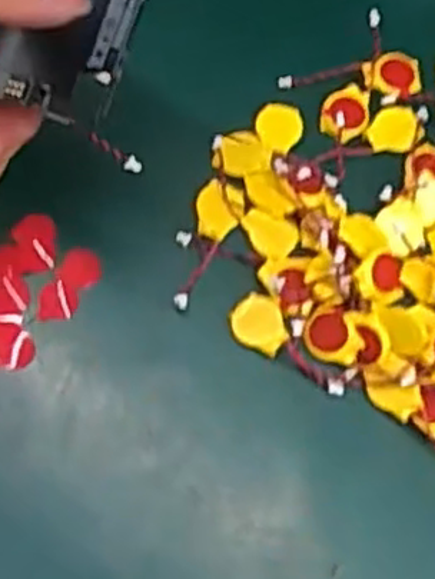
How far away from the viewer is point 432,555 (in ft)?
1.191

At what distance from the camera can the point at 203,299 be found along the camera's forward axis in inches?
14.66

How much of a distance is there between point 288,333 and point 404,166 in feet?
0.303

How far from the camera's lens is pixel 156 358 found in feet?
1.208

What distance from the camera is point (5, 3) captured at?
0.921ft

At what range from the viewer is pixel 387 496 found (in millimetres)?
365

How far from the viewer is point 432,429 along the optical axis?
363mm

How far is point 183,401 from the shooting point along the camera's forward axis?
0.366 m

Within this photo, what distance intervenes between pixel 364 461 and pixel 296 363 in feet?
0.144

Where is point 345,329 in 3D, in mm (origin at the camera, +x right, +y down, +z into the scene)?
(49, 15, 366)

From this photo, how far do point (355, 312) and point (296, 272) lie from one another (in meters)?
0.027

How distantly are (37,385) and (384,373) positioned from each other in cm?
13.5

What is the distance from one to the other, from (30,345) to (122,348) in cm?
3.7

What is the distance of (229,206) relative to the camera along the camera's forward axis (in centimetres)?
38.1

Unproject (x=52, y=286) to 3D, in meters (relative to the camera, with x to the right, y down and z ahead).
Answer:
(-0.068, -0.001, 0.370)

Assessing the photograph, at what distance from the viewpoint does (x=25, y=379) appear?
362 millimetres

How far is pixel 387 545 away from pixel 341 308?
8.9 cm

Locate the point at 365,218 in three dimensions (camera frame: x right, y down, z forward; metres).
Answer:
(0.060, -0.030, 0.378)
